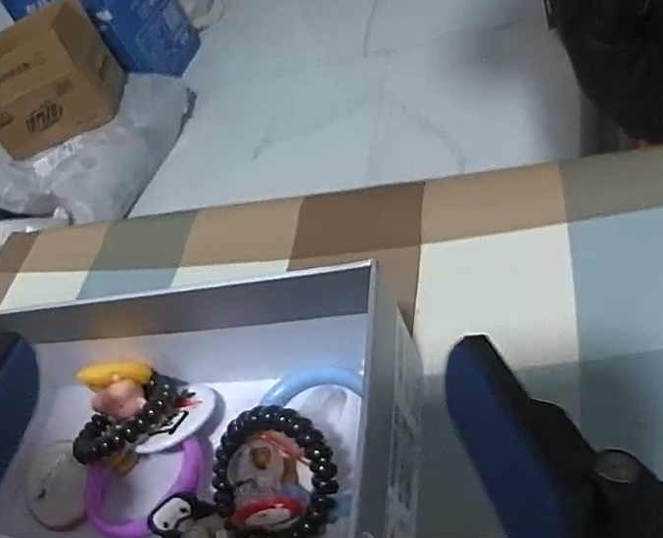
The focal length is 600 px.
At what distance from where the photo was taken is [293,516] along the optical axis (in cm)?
18.9

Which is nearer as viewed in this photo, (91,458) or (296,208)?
(91,458)

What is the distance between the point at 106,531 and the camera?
0.20 meters

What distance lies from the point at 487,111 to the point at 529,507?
0.93 m

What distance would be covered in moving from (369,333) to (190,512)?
97 mm

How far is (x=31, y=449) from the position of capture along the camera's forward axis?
10.03 inches

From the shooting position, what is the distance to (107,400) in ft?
0.76

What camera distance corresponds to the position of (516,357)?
212 mm

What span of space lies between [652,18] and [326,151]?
72.4cm

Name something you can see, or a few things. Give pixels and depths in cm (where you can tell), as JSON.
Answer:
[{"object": "round pin badge", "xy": [58, 483], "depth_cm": 23.9}, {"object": "picture charm", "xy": [278, 477], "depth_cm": 19.8}, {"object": "black bead bracelet", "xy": [129, 424]}, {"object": "purple ring bracelet", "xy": [129, 515]}, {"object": "grey open box", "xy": [389, 379], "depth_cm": 17.5}, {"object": "blue ring", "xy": [317, 379]}]

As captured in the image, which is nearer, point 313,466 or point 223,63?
point 313,466

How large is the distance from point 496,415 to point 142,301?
0.15m

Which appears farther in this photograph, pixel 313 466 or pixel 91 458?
pixel 91 458

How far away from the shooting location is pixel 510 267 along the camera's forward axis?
237mm

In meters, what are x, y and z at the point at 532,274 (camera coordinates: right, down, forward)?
(0.080, 0.004, 0.231)

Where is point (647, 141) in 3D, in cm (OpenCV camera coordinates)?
(25.5, -9.1, 42.7)

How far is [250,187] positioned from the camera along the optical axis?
1.02 m

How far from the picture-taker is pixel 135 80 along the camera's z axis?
118.0cm
